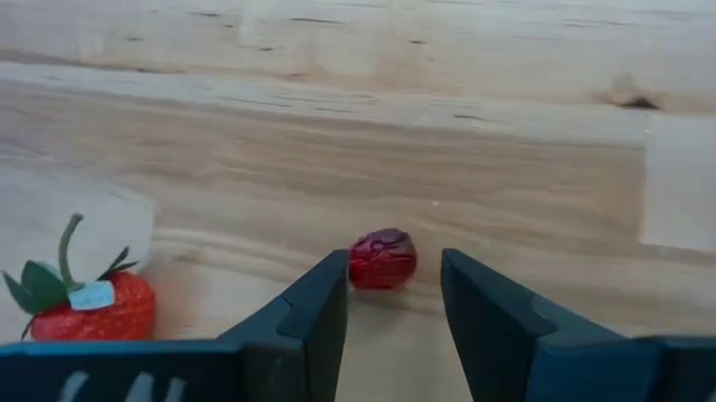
If every pixel's y is replaced by the image height minus y, which side of the dark red berry at (x=383, y=259) does the strawberry at (x=84, y=307) land on, right or left?
Left

If a marble started at the strawberry at (x=84, y=307) and rolled straight toward the left edge of the photo, would it cross the photo's centre line?
No

